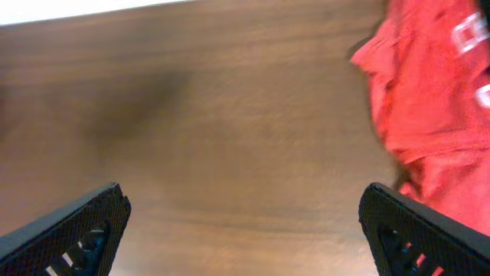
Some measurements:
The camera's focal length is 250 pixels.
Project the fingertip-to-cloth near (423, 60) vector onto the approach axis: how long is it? around 27.9 cm
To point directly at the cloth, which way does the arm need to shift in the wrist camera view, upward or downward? up
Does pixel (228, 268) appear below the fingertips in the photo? yes
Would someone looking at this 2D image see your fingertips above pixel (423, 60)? no
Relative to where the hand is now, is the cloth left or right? right
